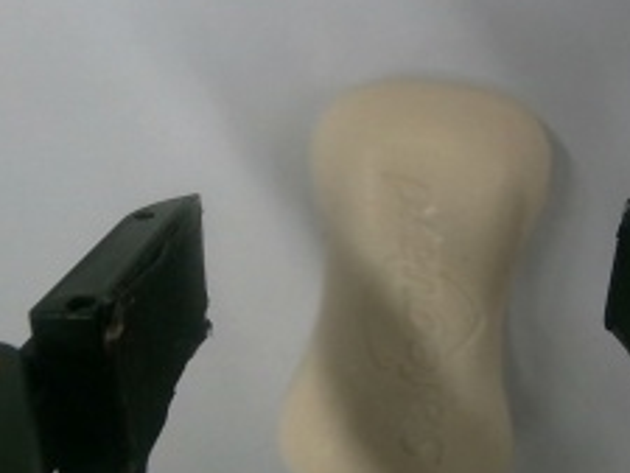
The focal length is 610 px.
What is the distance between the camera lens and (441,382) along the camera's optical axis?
12.1cm

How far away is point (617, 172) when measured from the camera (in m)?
0.143

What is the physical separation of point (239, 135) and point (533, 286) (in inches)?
3.21

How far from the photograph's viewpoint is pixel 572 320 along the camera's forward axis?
0.148 m

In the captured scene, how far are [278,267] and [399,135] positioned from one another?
0.052 m

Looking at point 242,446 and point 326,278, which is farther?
point 242,446

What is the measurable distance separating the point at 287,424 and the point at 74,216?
7.5 cm

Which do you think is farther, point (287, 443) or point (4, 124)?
point (4, 124)

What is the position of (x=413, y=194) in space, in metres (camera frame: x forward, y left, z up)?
(0.117, -0.019, 0.008)

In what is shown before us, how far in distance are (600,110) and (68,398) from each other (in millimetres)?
129

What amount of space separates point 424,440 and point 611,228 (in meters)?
0.070

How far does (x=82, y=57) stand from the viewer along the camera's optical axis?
0.499ft

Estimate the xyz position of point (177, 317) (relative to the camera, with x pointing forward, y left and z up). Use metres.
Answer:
(0.092, 0.020, -0.012)

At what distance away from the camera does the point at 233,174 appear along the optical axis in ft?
0.498

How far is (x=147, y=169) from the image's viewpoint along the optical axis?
154 mm

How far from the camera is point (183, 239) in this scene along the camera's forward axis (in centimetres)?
9.5

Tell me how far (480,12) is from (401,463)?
0.339ft

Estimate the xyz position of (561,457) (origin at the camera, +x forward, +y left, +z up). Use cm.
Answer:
(15.2, -6.2, -5.6)

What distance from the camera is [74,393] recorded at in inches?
2.78

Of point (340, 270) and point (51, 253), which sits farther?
point (51, 253)

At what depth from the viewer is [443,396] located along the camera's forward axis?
0.121 m
